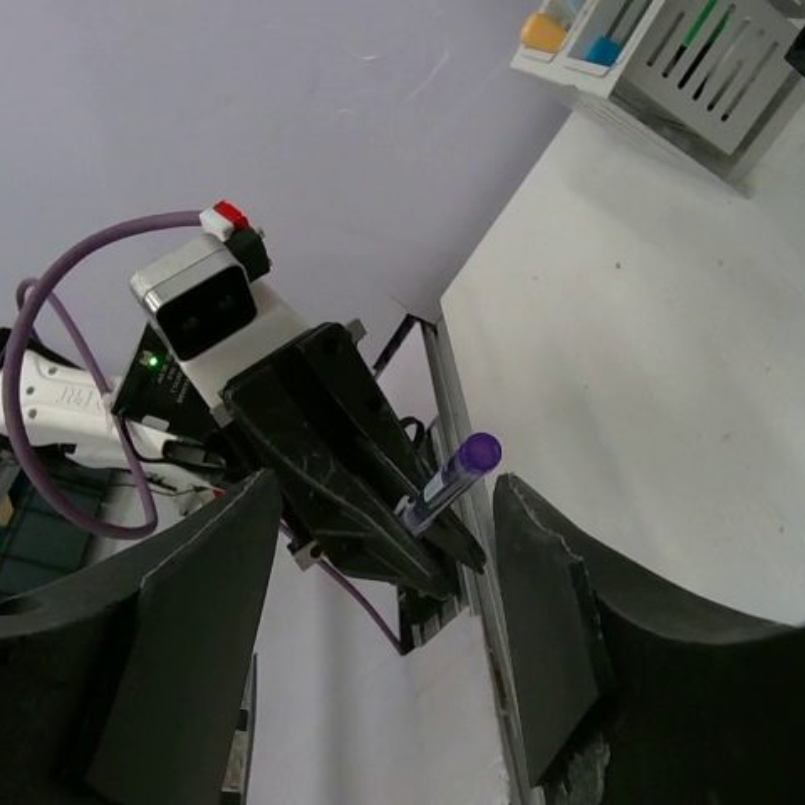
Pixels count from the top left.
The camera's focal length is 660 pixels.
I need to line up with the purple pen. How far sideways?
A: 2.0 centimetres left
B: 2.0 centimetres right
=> B
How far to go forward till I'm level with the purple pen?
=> 0.6 centimetres
